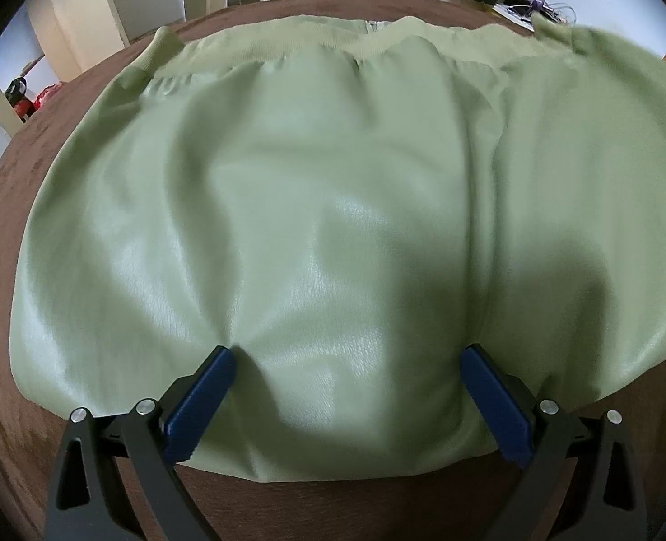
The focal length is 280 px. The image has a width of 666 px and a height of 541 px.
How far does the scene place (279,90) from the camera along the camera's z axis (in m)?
0.137

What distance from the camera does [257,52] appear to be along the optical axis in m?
0.156

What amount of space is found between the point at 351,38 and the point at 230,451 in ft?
0.998

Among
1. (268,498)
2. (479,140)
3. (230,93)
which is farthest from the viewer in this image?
(230,93)

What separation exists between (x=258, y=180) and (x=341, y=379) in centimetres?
9.2

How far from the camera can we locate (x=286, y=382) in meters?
0.103

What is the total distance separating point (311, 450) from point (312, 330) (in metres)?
0.052

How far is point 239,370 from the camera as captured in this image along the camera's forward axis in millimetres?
105

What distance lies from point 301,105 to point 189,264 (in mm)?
98

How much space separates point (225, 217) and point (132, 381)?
9.5 centimetres

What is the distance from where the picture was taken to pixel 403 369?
0.312 feet

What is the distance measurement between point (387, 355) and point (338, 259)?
3.9 cm

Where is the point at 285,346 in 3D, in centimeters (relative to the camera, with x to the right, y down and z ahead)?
(-1.9, 2.9, 10.3)

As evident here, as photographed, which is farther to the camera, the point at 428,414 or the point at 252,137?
the point at 252,137

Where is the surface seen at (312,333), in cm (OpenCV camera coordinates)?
(-0.8, 2.3, 10.1)

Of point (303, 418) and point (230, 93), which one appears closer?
point (303, 418)

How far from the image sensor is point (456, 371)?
0.331ft

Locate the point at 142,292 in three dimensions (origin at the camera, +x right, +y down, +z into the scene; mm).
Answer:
(-94, 11, 112)

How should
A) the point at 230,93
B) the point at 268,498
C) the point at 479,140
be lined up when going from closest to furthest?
the point at 268,498, the point at 479,140, the point at 230,93

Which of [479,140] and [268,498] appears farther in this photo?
[479,140]

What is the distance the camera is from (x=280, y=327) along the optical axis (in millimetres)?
103

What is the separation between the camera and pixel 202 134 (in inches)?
5.13

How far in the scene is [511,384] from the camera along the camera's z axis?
0.073m
